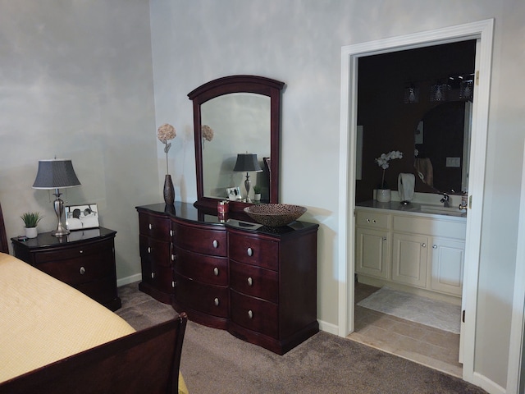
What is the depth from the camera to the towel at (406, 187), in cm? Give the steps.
Edge pixels: (407, 173), (405, 201)
Physical size across the line of sight ~ 30.0 cm
Size in pixels = sqrt((407 - 405)**2 + (201 - 173)**2) = 28 px
Focal length ~ 390 px
Distance = focal length * physical size / size in pixels = 390 * 30.0 / 28 = 417.9 cm
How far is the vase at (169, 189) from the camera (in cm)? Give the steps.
Edge pixels: (169, 174), (169, 205)
Physical size across the line of sight ~ 30.0 cm
Size in pixels = 205 - 174 = 31 px
Distance = focal length * physical size / size in pixels = 390 * 30.0 / 31 = 377.4 cm
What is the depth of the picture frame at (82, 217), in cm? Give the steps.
Edge pixels: (65, 218), (98, 215)
Physical size across the line of sight ~ 30.8 cm
Size in pixels = sqrt((98 - 65)**2 + (218 - 215)**2) = 33 px
Distance = focal length * physical size / size in pixels = 390 * 30.8 / 33 = 364.0 cm
